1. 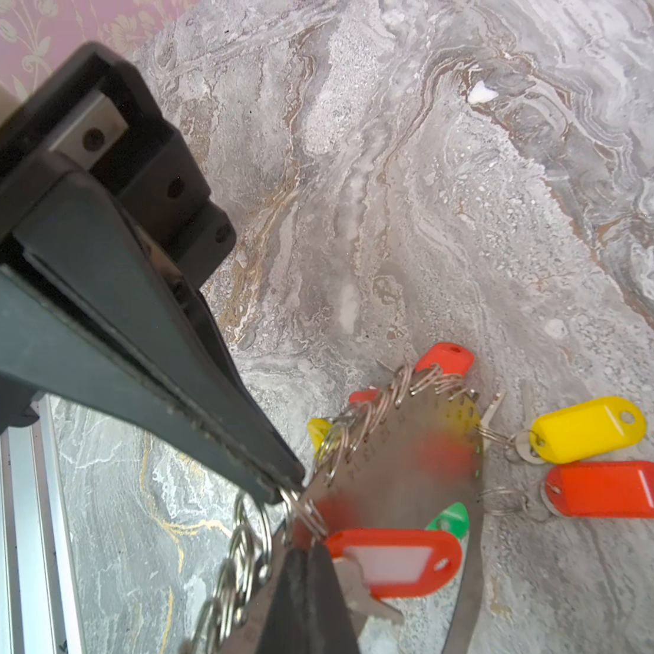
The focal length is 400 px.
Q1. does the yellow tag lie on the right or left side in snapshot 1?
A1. right

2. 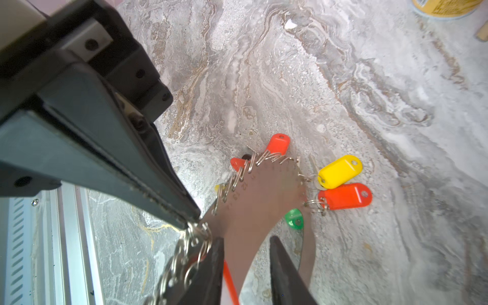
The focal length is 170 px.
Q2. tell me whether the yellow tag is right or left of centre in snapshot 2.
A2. right

